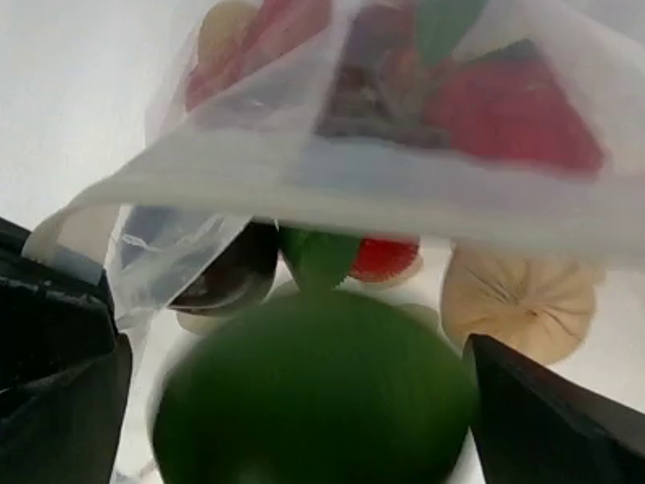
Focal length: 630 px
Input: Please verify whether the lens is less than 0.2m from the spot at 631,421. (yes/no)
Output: yes
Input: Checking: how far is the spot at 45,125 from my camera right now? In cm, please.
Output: 38.1cm
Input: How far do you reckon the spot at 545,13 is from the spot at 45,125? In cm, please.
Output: 28.6cm
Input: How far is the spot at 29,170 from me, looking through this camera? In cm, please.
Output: 39.0cm
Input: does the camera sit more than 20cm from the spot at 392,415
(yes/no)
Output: no
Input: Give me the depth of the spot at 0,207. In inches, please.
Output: 15.9in
